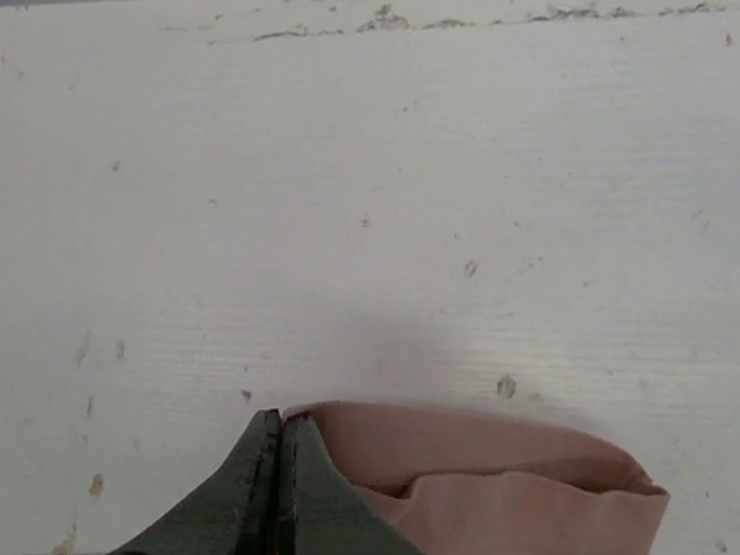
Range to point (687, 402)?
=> 25 centimeters
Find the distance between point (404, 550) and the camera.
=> 8 centimeters
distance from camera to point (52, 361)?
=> 26 centimeters
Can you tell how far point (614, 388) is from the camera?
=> 25 centimeters
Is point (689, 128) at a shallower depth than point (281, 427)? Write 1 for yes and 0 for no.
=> 0
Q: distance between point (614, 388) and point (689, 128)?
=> 10 centimeters
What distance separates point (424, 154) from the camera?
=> 26 centimeters
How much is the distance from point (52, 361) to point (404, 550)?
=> 23 centimeters
